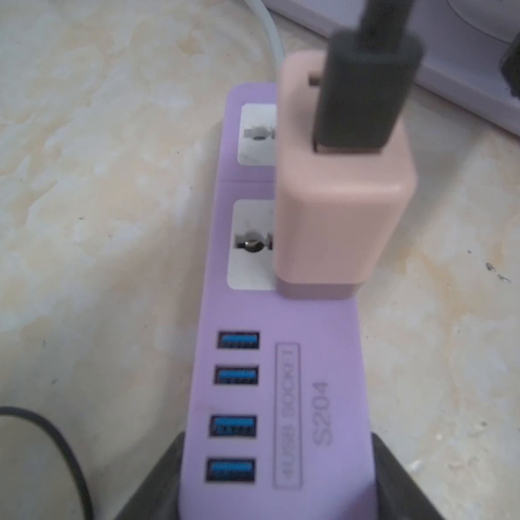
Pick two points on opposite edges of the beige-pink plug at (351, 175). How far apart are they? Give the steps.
Actual span ≈ 2.7 cm
Edges: (276, 174), (416, 177)
Apparent span = √((416 - 276)² + (177 - 174)²) = 140 px
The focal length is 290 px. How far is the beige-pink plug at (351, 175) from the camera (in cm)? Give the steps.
Distance = focal length · actual span / apparent span = 290 · 2.7 / 140 = 5.6 cm
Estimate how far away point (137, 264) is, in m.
0.120
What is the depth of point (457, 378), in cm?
10.3
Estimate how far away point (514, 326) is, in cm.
11.1
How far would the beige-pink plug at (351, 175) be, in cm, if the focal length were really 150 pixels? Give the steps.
Distance = focal length · actual span / apparent span = 150 · 2.7 / 140 = 2.9 cm
